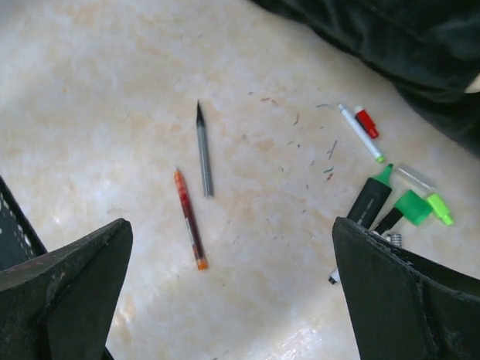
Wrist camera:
If the camera were rotated 180 degrees about its viewing axis, would the red cap at (362, 116) appear to the right of the gripper?
Answer: No.
Relative to the gripper, which way, right or left in the camera view, is the green cap at (415, 208)'s sideways misalignment?
Answer: Right.
